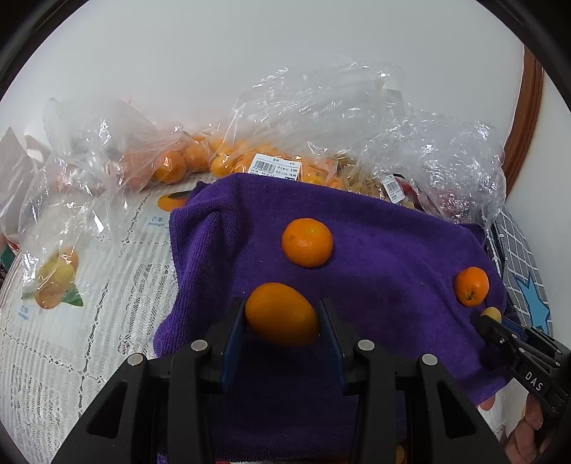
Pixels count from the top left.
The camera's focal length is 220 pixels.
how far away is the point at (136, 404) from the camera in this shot About 4.2 cm.
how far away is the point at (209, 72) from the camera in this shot About 23.1 cm.
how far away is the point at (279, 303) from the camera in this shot About 10.5 cm.
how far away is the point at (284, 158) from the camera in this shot About 24.5 cm.
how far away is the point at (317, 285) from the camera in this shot About 16.5 cm.
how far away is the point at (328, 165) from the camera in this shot About 25.5 cm.
